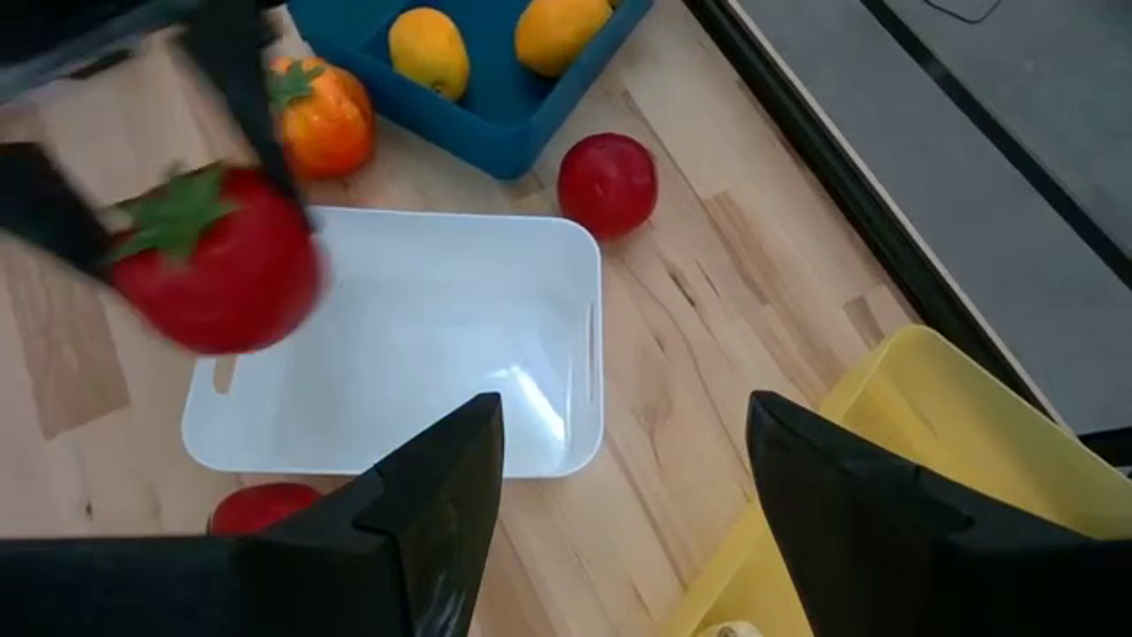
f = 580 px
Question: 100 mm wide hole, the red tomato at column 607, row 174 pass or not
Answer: Yep.

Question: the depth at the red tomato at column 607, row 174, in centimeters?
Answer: 36.5 cm.

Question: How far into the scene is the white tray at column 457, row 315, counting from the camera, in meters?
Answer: 0.375 m.

